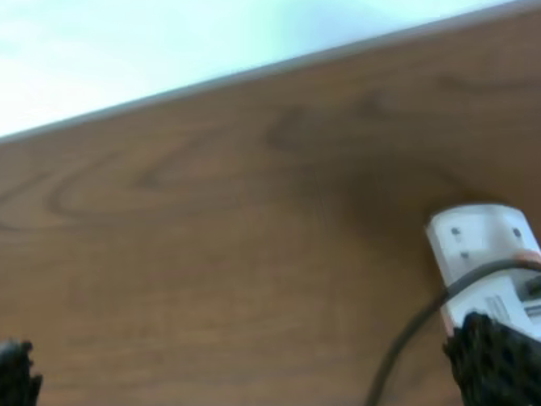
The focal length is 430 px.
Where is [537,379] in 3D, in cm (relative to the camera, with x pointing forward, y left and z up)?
(7.3, -4.3, -2.9)

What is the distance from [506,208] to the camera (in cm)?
33.4

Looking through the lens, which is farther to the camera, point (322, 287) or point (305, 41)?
point (305, 41)

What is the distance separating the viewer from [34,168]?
0.449 metres

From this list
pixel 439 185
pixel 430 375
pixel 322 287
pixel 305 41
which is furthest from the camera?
pixel 305 41

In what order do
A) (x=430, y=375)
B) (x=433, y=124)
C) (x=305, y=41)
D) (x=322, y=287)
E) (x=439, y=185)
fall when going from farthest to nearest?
(x=305, y=41) → (x=433, y=124) → (x=439, y=185) → (x=322, y=287) → (x=430, y=375)

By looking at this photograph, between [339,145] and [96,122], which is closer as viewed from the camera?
[339,145]

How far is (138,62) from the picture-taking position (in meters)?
0.417

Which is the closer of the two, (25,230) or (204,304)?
(204,304)

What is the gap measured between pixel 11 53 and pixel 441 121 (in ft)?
1.317

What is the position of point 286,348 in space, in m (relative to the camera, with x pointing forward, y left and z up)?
(0.334, -0.012, -0.114)

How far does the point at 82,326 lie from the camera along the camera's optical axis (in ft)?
1.196

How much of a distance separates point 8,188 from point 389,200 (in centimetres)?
39.6

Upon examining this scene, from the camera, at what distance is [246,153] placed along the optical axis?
0.417 metres

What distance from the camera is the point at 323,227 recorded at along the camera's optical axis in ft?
1.224

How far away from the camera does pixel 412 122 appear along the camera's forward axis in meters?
0.404

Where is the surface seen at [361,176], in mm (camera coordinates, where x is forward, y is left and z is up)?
(388, -79, 23)

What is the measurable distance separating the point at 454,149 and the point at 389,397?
213mm

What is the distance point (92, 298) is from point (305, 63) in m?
0.315

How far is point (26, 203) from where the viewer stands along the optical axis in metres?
0.431

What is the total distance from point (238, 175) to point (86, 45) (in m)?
0.188

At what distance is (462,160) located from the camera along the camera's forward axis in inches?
14.97

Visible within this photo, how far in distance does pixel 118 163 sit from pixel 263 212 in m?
0.167
